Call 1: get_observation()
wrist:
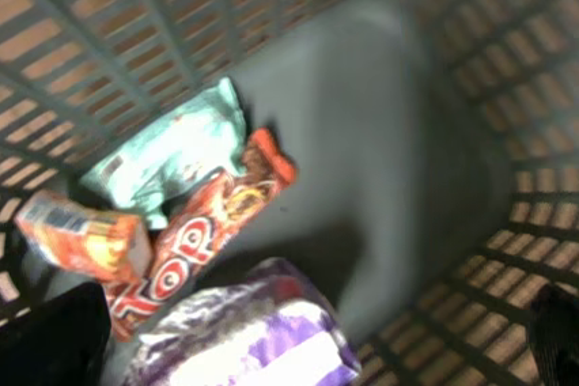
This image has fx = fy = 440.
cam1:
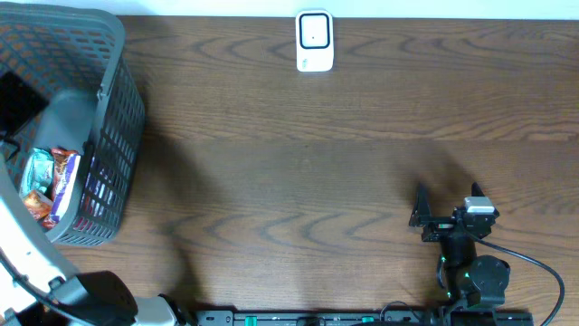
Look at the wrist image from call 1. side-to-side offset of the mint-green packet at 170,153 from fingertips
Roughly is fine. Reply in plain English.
That's 101 mm to the left.

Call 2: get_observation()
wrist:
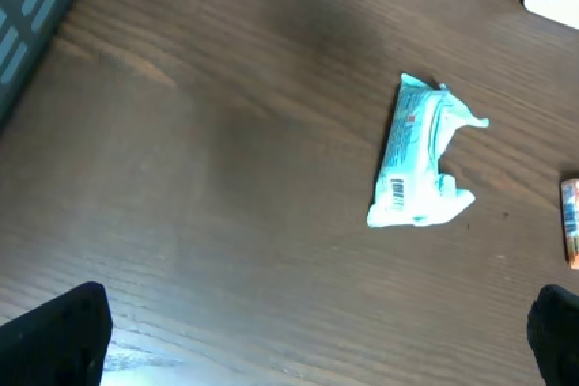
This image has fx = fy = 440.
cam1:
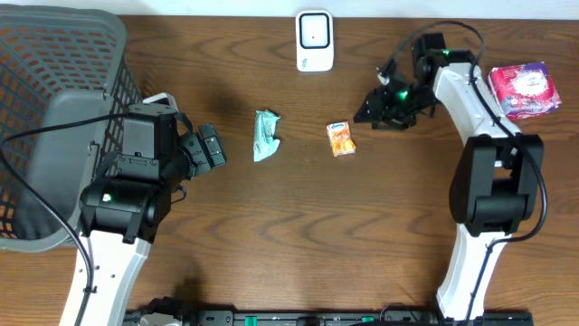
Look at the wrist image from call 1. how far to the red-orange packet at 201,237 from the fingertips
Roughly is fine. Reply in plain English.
Roughly 256 mm.

